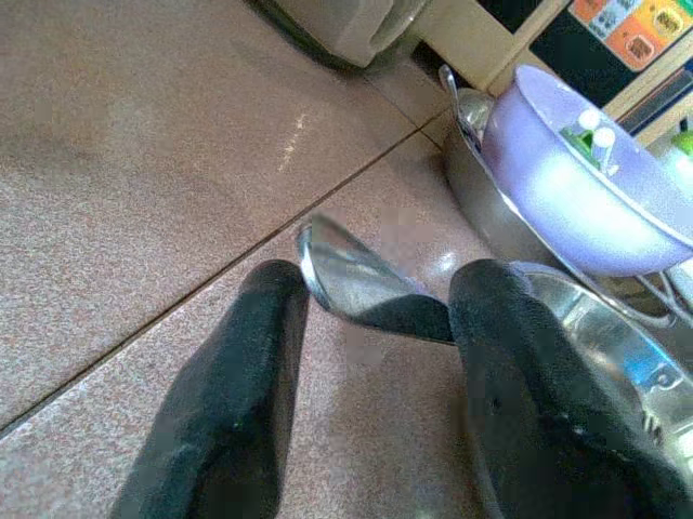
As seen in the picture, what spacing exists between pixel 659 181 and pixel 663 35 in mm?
98

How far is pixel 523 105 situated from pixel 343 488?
18.9cm

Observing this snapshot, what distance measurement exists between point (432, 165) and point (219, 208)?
0.150m

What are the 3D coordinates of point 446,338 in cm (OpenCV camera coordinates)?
(2.5, 2.0, 11.2)

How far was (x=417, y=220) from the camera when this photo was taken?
0.215 m

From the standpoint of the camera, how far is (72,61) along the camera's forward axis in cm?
15.2

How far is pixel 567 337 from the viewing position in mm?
72

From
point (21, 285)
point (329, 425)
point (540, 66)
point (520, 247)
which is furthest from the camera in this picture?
point (540, 66)

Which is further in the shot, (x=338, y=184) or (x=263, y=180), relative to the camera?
(x=338, y=184)

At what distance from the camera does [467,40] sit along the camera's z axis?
12.96 inches

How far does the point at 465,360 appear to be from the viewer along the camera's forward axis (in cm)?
9.3

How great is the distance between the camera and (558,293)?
0.191m

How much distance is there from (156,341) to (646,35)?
349mm

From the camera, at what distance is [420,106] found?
30.4 cm

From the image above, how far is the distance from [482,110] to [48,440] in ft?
0.906

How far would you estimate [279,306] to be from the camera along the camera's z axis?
85mm

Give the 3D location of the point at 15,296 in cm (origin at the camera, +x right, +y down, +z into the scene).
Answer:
(-7.6, 0.8, 9.8)

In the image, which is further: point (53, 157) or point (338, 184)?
point (338, 184)

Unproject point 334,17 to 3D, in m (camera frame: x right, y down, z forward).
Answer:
(-0.008, -0.127, 0.227)

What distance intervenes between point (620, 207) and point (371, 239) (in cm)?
11.1

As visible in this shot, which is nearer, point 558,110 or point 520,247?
point 520,247

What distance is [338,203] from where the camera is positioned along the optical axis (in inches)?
7.38

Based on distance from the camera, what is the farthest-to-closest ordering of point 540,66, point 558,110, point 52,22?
1. point 540,66
2. point 558,110
3. point 52,22
